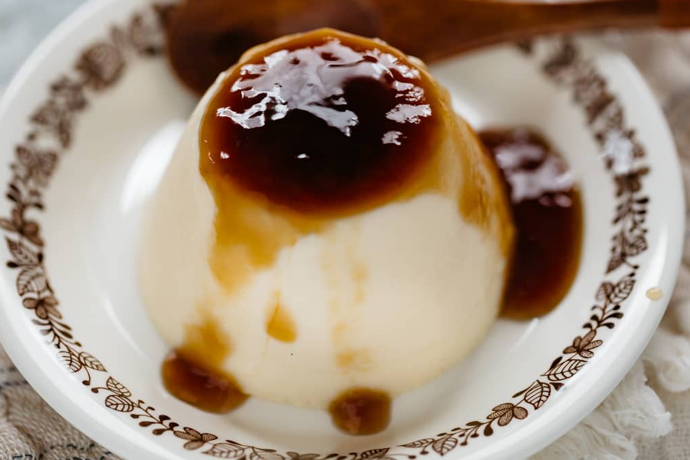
Could you tell me whether the caramel sauce @ [315, 142] would fit into a gap 2.2 cm wide? -> no
Tell me which of the pooled sauce on plate @ [537, 219] and the dessert sits nearer to the lens. -> dessert
How far should the jaws open to grab the dessert? Measure in cm. Number only. -> 7.6
What is the distance between the camera and the caramel sauce @ [315, 142]? Measure in cm. Number only. -> 23.3
